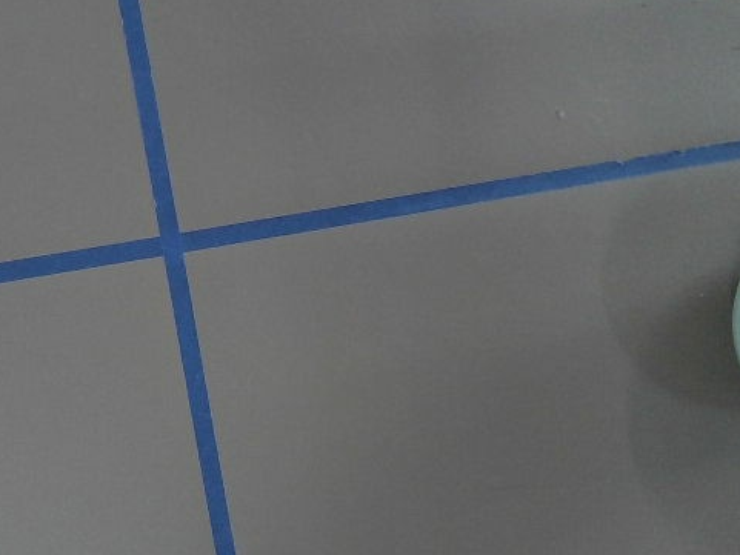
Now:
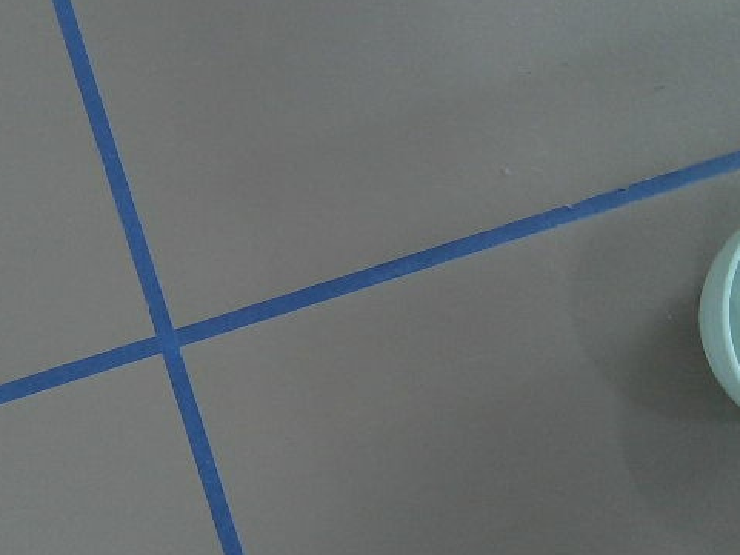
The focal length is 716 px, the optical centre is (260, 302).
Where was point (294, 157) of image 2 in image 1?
[337, 62]
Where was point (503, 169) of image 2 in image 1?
[559, 111]
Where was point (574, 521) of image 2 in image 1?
[565, 489]
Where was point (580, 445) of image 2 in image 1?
[585, 413]
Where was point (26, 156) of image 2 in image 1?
[41, 15]
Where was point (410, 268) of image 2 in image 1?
[441, 203]
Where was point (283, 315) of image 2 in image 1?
[299, 235]
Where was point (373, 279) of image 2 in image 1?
[400, 209]
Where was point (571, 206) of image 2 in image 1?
[622, 162]
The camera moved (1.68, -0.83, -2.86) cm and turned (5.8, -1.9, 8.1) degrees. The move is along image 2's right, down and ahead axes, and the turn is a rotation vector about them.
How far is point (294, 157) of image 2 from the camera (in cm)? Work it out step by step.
In image 1: (337, 62)
Lens distortion: small
With the camera's turn undone = (337, 62) rotated by (-5.8, 1.9, -8.1) degrees = (330, 130)
Disparity in x = 330 - 294 = 36 px
Pixels from centre = 330 - 260 = 70 px
Depth = (focal length × move right - pixels from centre × move ahead) / disparity = (716 × 1.68 - 70 × (-2.86)) / 36 = (1202.88 - (-200.2)) / 36 = 1403.08 / 36 = 39.0 cm
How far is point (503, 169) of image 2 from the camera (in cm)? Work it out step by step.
In image 1: (559, 111)
Lens distortion: small
With the camera's turn undone = (559, 111) rotated by (-5.8, 1.9, -8.1) degrees = (555, 144)
Disparity in x = 555 - 503 = 52 px
Pixels from centre = 555 - 260 = 295 px
Depth = (focal length × move right - pixels from centre × move ahead) / disparity = (716 × 1.68 - 295 × (-2.86)) / 52 = (1202.88 - (-843.7)) / 52 = 2046.58 / 52 = 39.4 cm
